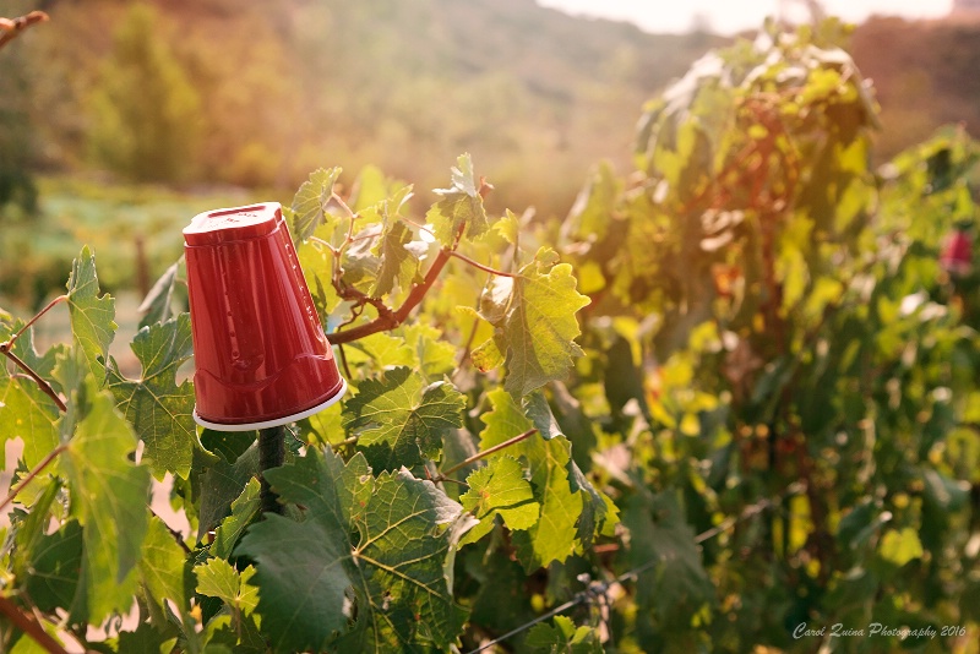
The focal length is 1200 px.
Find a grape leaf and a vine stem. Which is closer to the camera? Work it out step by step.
Grape leaf: at (105, 506), depth ≈ 64.9 cm
Vine stem: at (402, 310), depth ≈ 85.5 cm
Compare the depths: 64.9 < 85.5
Closer to the camera: grape leaf
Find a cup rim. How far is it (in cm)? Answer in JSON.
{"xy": [273, 420], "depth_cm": 73.0}
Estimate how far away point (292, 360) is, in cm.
73.6
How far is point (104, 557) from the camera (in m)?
0.657
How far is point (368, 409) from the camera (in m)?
0.827
